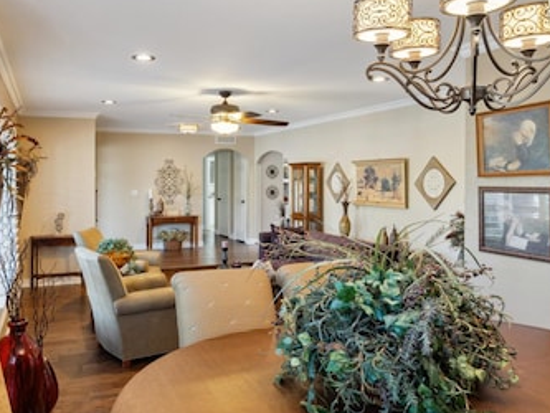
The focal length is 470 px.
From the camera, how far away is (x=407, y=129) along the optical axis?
633cm

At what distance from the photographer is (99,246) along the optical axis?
5.11m

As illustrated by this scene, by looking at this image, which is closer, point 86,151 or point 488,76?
point 488,76

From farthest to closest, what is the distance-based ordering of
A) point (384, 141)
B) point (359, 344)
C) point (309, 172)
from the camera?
point (309, 172)
point (384, 141)
point (359, 344)

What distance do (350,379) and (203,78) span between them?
401 centimetres

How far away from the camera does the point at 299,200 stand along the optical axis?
27.2 ft

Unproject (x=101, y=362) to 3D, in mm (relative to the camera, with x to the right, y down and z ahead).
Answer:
(-1406, 1254, 3652)

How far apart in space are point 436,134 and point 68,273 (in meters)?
5.42

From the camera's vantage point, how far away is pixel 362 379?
1.14 m

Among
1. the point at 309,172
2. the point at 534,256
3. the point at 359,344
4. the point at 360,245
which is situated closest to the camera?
the point at 359,344

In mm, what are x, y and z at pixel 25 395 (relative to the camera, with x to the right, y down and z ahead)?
(-1361, 1027, 2427)

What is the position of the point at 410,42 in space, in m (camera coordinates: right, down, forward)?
(0.59, -0.73, 2.13)

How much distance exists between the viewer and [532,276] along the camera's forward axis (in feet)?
11.2

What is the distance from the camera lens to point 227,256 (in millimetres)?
5332

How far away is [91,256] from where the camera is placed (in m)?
3.60

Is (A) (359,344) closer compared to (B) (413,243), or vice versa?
(A) (359,344)

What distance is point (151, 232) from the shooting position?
8.74 metres

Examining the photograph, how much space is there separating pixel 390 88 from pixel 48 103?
14.2ft

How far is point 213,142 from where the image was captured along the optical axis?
386 inches

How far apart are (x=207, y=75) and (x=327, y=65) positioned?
3.81 ft

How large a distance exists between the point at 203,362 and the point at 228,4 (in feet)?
6.94

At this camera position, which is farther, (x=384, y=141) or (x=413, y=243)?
(x=384, y=141)

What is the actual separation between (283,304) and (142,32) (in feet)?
8.46
